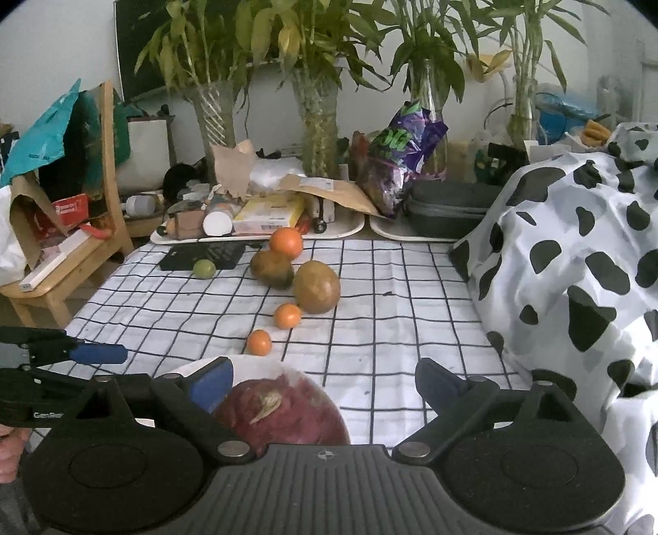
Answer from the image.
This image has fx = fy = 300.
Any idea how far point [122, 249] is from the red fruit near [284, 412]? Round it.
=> 95 cm
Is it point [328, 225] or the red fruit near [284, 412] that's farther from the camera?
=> Point [328, 225]
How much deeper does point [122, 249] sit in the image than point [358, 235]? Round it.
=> 35 cm
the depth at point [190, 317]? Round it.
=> 37 cm
